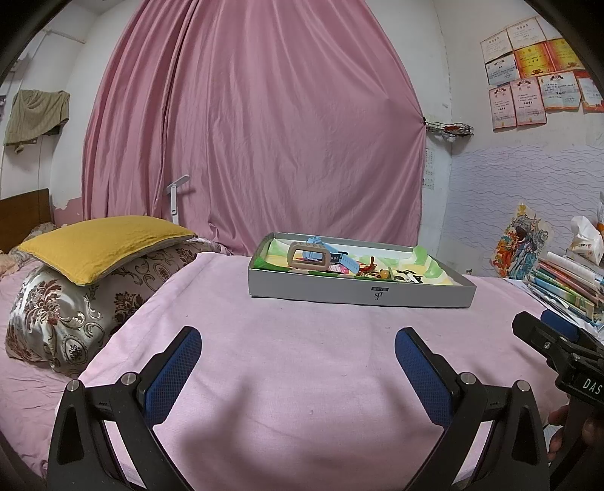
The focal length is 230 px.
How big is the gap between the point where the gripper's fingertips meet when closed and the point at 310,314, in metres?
0.134

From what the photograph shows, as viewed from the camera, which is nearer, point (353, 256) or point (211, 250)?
point (353, 256)

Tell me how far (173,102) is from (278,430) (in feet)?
5.273

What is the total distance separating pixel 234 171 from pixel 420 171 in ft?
3.687

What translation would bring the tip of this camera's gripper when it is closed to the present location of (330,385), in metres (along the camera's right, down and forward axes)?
(0.025, 0.060, 0.033)

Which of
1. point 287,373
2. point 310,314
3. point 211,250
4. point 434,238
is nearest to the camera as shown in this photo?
point 287,373

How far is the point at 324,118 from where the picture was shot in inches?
44.39

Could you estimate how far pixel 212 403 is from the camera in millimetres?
133

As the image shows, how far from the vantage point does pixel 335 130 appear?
3.770 ft

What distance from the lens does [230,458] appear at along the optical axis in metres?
0.095

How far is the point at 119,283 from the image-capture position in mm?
461

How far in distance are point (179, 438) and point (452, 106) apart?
6.241ft

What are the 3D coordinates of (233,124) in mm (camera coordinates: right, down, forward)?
(-378, -811, 1141)

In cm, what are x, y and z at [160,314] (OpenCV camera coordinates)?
(-15.1, 5.6, 21.9)

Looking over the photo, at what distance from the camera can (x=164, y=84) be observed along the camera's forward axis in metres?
0.957

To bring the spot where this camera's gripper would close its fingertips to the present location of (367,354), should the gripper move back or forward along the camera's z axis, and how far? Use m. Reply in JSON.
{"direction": "forward", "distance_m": 0.071}

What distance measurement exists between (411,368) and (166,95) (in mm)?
1639

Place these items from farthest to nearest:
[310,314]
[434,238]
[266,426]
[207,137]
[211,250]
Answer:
[434,238] > [207,137] > [211,250] > [310,314] > [266,426]

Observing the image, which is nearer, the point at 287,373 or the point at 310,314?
the point at 287,373

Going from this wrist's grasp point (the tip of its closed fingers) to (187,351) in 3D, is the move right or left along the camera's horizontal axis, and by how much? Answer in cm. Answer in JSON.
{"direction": "left", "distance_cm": 5.1}

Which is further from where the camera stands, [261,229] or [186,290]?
[261,229]

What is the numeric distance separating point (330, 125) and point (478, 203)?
37.68 inches

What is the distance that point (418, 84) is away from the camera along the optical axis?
102.4 cm

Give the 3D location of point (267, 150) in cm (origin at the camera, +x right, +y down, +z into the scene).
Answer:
(-17.5, -64.8, 121.2)

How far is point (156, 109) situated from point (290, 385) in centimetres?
163.4

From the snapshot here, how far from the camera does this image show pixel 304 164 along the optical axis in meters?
1.236

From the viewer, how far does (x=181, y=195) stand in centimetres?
127.1
